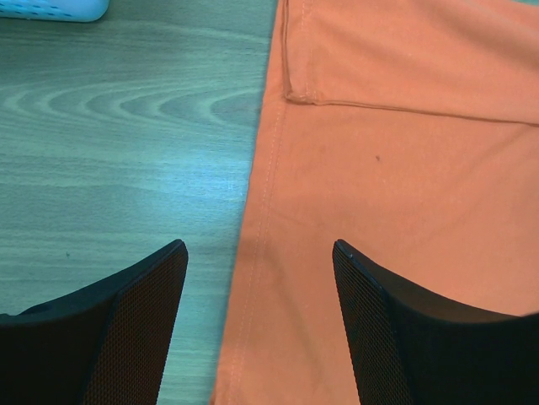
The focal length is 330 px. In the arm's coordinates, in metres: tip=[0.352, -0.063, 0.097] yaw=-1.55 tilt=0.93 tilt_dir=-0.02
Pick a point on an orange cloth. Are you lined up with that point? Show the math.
Orange cloth: at (397, 143)
Going straight down, the gripper lands at: (258, 235)
Error right in the image ~ 0.101 m
Error up in the image ~ 0.065 m
Image right, in the arm's axes = (cos(yaw), sin(yaw)) = (cos(-1.55), sin(-1.55)) = (0.021, -1.000)
Image up, in the arm's axes = (-sin(yaw), cos(yaw)) = (1.000, 0.021)
Move = error right * image right + error up * image up = 0.101 * (0.021, -1.000) + 0.065 * (1.000, 0.021) = (0.067, -0.100) m
Target = tip + move = (0.352, -0.063) + (0.067, -0.100) = (0.419, -0.163) m
Length of the move = sqrt(0.067**2 + (-0.100)**2) = 0.120 m
Lined up (within 0.02 m)? 0.120 >= 0.02, so no
